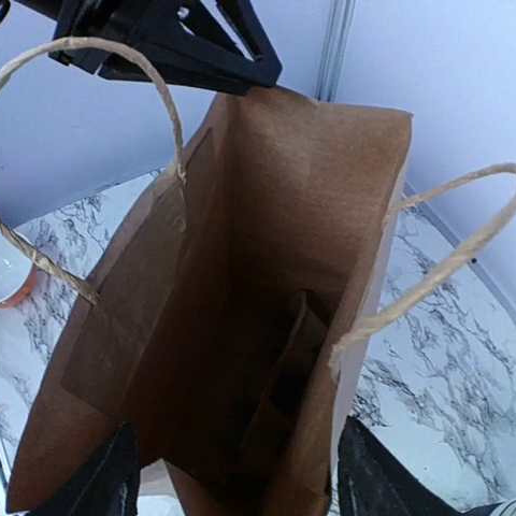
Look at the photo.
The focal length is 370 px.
[INFO] TCP approach offset of the tall bag at (x=234, y=328) (cm): 26
